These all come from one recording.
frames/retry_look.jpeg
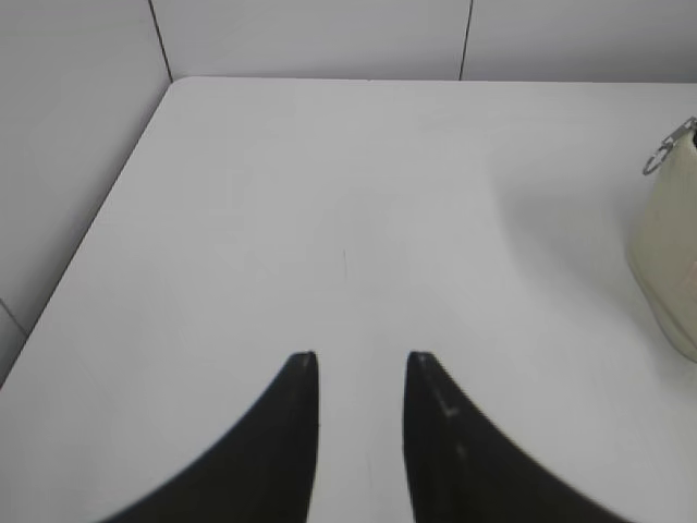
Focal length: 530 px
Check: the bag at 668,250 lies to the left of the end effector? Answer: No
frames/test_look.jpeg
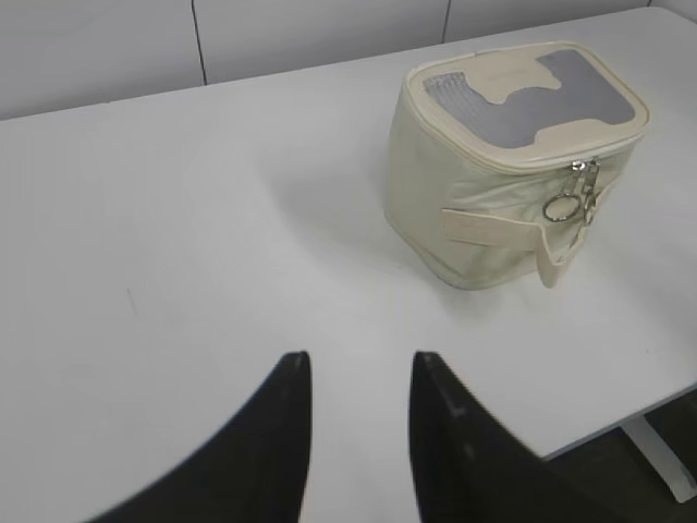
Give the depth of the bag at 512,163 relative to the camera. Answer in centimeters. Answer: About 36.8cm
